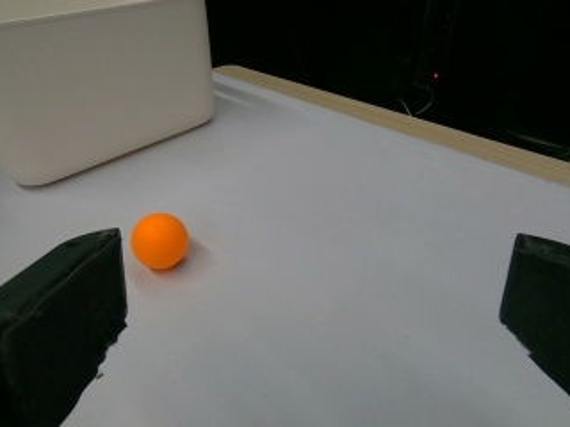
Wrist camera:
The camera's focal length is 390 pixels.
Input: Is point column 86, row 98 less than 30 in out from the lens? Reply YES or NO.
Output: YES
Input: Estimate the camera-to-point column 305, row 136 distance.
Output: I'd estimate 18 in.
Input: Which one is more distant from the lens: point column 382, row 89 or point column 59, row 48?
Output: Point column 382, row 89 is the more distant one.
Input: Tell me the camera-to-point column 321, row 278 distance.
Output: Roughly 11 in from the viewpoint.
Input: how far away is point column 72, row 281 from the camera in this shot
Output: I'd estimate 3 in.
